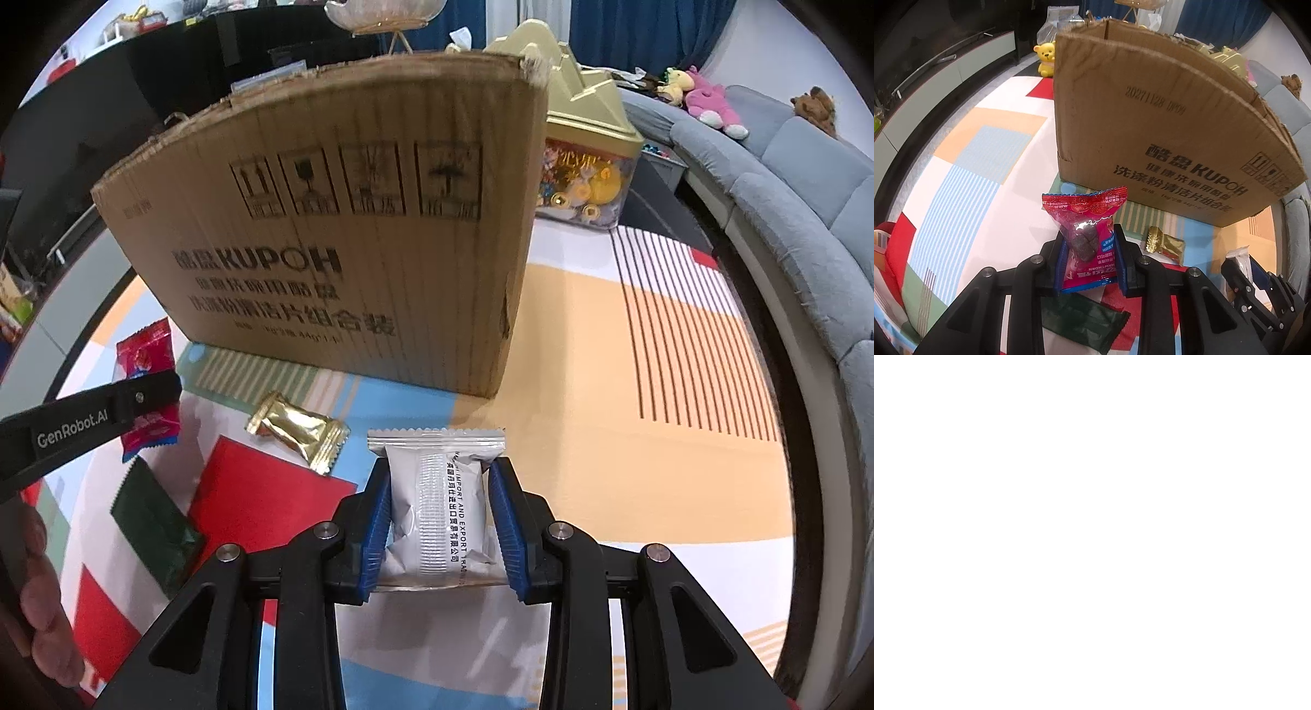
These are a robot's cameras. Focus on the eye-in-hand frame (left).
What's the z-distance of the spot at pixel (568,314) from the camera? Around 8.4 inches.
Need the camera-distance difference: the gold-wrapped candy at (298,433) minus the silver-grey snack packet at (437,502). By about 2.1 inches.
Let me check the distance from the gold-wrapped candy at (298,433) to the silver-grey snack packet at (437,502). My estimate is 3.5 inches.
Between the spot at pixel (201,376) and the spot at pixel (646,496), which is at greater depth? the spot at pixel (201,376)
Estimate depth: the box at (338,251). 4.3 inches, roughly.
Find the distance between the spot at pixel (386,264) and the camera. 4.3 inches or so.
